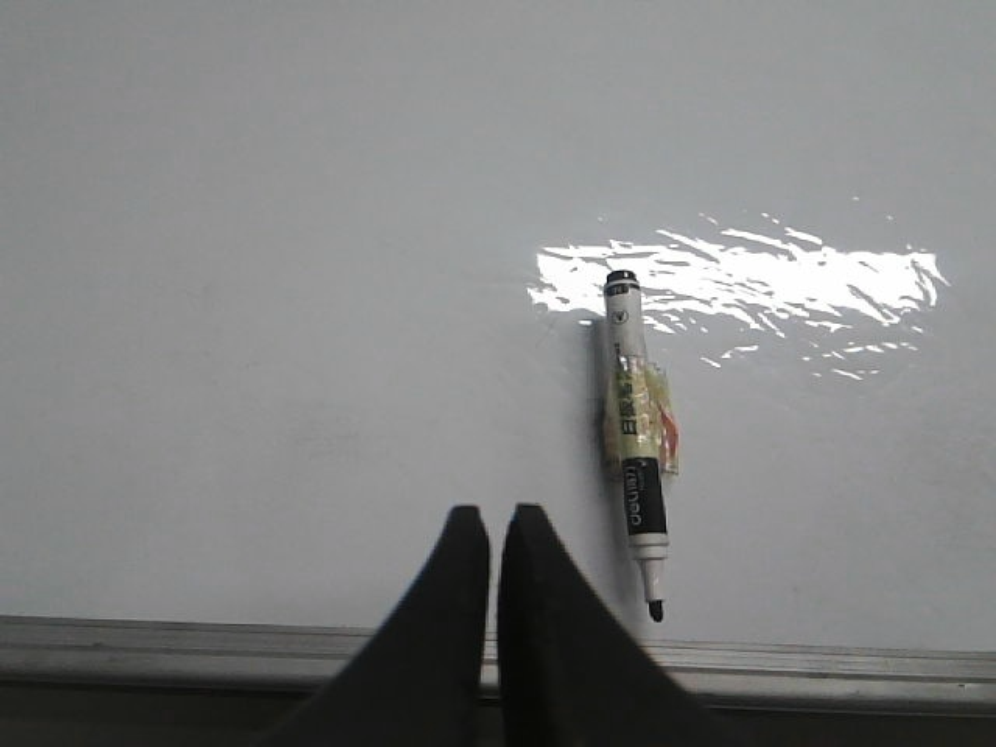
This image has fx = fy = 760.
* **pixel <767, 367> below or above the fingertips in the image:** above
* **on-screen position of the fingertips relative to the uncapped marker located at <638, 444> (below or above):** below
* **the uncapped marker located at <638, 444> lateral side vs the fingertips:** right
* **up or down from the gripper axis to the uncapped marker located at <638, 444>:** down
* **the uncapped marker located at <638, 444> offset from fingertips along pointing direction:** 6.3 inches
